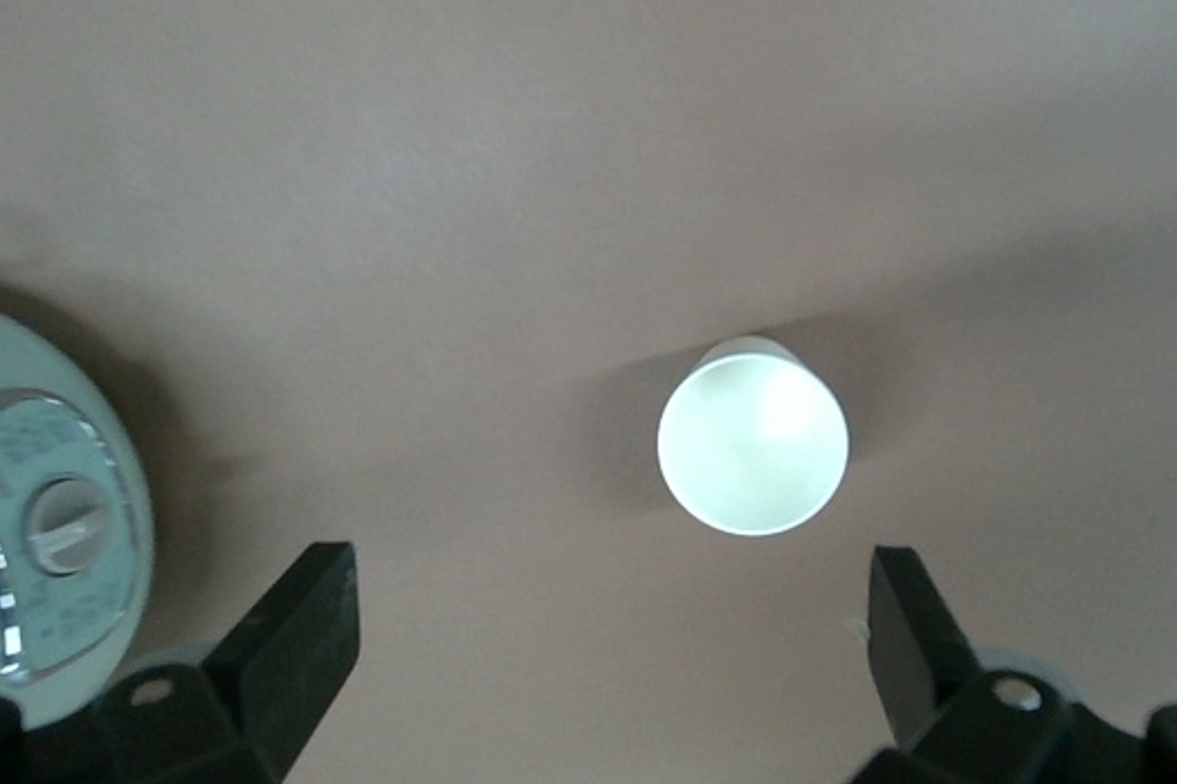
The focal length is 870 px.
Question: the cup, width
a) 4.6 inches
b) 1.9 inches
c) 3.0 inches
Answer: c)

Question: please estimate depth for the cup
a) 14.3 inches
b) 23.4 inches
Answer: a)

